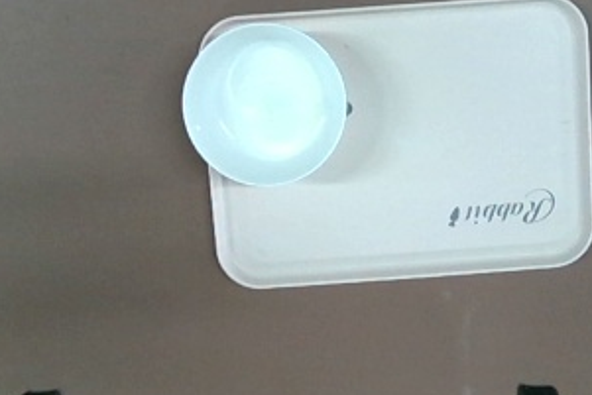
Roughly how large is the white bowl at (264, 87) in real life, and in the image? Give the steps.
True size: about 11.9 cm
Edge pixels: (183, 105), (345, 105)
Size in pixels = 345 - 183 = 162 px
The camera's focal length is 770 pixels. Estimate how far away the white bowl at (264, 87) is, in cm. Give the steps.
Distance = focal length * true size / size in pixels = 770 * 11.9 / 162 = 56.6 cm
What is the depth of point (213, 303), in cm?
62.9
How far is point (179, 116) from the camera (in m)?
0.61
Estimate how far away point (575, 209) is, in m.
0.62
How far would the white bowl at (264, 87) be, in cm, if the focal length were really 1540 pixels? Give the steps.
Distance = focal length * true size / size in pixels = 1540 * 11.9 / 162 = 113.1 cm
